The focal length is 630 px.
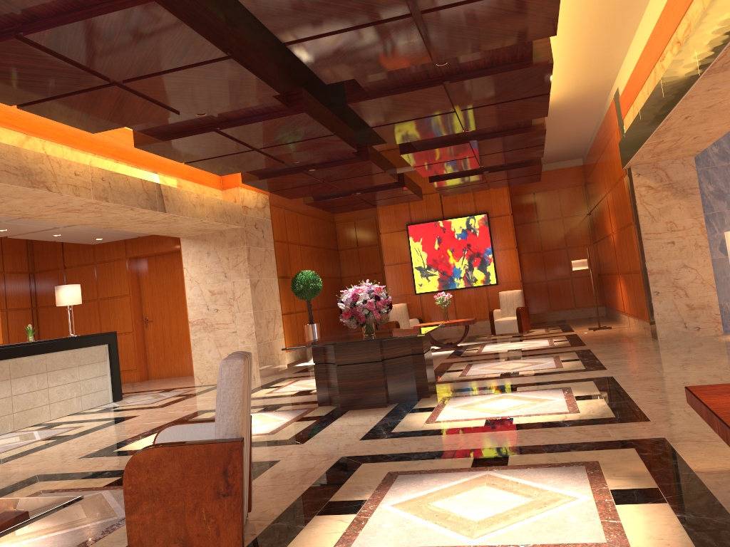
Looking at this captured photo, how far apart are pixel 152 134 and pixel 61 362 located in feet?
13.5

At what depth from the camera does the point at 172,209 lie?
9.23 metres

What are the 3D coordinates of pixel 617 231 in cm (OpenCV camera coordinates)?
(482, -33, 1206)

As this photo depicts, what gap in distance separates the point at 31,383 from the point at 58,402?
607mm

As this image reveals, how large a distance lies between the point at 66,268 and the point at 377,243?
8038 millimetres

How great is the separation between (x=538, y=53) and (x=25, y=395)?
7844mm

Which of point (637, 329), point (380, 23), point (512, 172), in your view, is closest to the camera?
point (380, 23)

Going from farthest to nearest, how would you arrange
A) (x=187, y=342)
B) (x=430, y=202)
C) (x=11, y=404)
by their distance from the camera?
(x=430, y=202), (x=187, y=342), (x=11, y=404)

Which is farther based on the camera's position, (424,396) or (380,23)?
(424,396)

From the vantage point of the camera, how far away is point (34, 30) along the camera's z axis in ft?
14.4

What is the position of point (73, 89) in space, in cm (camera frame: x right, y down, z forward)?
(-253, -138, 548)

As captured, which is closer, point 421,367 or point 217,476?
point 217,476

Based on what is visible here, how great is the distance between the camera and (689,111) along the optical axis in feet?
22.1

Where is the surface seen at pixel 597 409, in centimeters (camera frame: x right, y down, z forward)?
(198, 137, 537)

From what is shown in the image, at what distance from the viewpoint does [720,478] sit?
3352mm

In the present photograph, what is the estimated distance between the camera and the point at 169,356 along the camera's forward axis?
13639 millimetres

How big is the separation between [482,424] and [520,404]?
789mm

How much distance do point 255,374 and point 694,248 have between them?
752cm

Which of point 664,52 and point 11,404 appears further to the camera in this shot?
point 11,404

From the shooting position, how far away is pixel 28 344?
8684mm

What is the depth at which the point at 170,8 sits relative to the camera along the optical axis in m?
4.35

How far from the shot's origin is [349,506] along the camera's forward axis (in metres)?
3.64

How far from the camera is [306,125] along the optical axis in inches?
293
